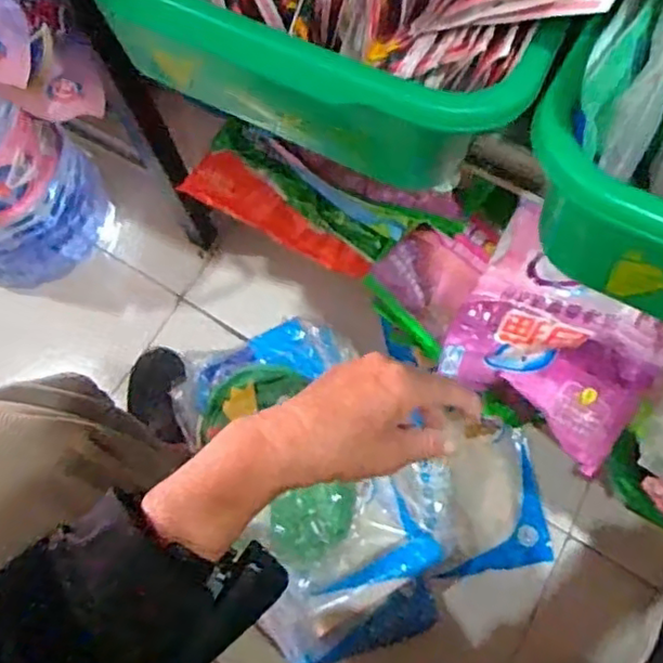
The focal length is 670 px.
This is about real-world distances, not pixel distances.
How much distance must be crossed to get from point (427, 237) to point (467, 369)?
150 mm

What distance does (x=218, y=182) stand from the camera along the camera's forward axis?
72.2 cm

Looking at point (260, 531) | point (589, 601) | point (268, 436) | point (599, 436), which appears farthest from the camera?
point (589, 601)

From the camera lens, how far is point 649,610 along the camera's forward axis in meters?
0.81

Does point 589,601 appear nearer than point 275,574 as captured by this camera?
No

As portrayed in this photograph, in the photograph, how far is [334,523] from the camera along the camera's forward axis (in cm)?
76.8

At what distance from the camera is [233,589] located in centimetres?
40.9

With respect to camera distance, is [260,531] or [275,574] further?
[260,531]

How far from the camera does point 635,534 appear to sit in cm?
84.1

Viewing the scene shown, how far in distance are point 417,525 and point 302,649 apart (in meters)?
0.18

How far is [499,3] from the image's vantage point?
30.9 centimetres

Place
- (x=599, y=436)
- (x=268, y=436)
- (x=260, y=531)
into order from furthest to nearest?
(x=260, y=531), (x=599, y=436), (x=268, y=436)

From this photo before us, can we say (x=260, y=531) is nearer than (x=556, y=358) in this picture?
No

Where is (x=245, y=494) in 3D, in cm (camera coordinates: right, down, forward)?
(-4.6, 8.4, 37.7)

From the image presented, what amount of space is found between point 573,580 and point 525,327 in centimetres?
43.0

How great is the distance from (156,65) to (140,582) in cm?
30.5

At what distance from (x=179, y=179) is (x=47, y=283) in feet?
1.01

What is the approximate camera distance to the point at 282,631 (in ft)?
2.46

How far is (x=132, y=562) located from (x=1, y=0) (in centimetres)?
34.6

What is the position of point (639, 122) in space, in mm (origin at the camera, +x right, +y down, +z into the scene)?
(149, -102, 307)

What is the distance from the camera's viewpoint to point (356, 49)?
36.8 cm

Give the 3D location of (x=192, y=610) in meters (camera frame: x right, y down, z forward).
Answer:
(-0.076, 0.149, 0.396)

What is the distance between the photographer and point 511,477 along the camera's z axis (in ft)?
2.84
